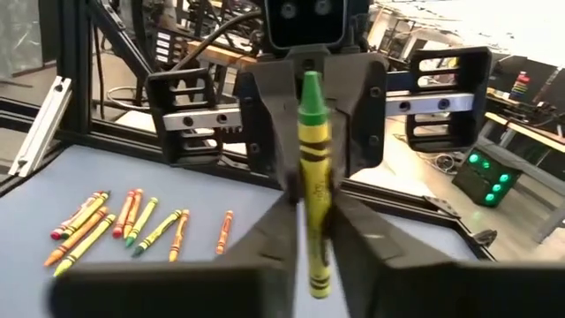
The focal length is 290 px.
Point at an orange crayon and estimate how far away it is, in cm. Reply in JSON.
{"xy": [71, 241], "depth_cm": 30.0}
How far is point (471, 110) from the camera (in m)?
0.156
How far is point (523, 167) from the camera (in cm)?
281.1
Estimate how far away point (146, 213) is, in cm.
36.6
